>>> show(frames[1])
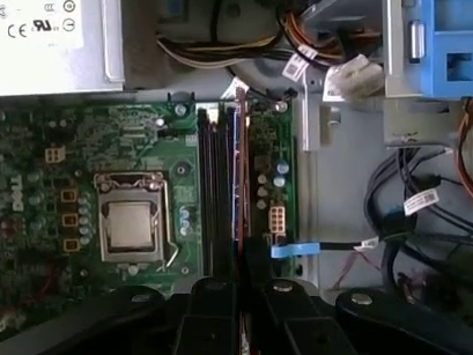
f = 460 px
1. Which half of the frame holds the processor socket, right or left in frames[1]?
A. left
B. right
A
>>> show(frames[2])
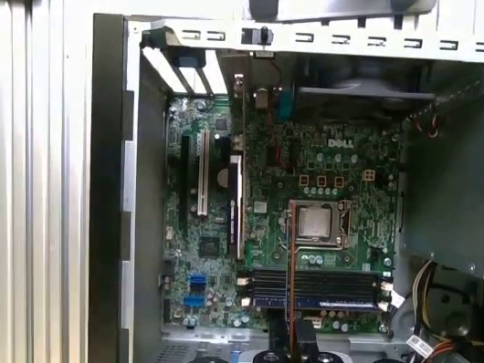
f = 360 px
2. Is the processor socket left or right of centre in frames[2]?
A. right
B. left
A
